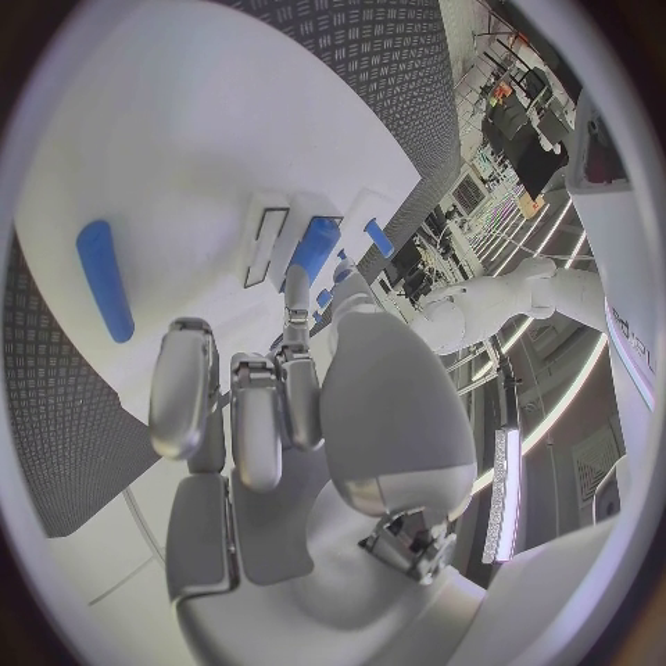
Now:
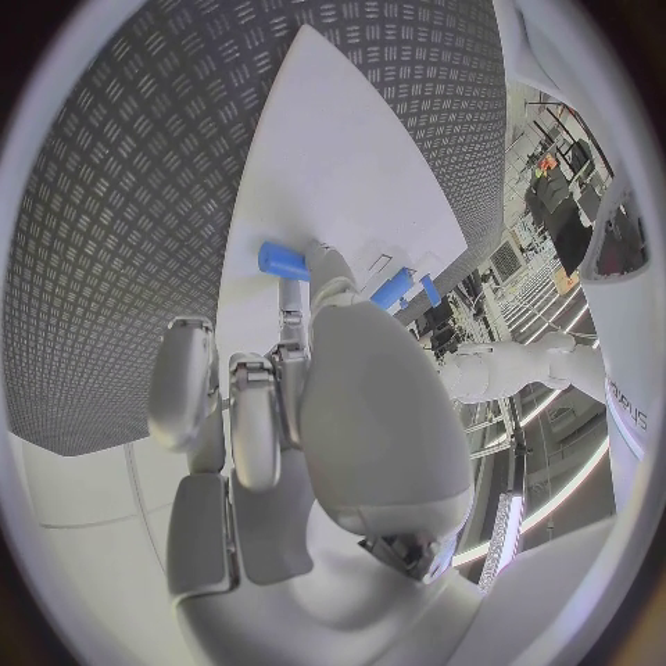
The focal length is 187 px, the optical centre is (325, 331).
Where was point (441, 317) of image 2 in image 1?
[410, 262]
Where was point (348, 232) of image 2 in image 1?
[195, 201]
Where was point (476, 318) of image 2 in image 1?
[445, 256]
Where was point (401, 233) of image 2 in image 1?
[300, 171]
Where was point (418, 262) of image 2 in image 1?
[350, 206]
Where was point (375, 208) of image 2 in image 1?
[223, 148]
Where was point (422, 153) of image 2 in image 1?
[280, 32]
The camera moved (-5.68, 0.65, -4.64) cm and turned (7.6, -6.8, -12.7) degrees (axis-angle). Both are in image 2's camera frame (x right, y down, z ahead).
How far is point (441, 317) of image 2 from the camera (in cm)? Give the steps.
Match in image 1: (410, 262)
Lens distortion: too large to triangulate
Depth by eye ≈ 169.9 cm
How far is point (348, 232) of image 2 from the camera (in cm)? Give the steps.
Match in image 1: (195, 201)
Lens distortion: too large to triangulate
Depth by eye ≈ 12.5 cm
